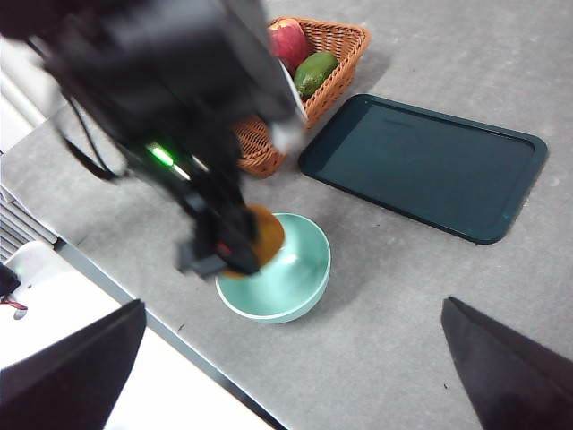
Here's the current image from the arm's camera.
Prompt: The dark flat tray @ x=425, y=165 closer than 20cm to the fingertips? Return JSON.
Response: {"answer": false}

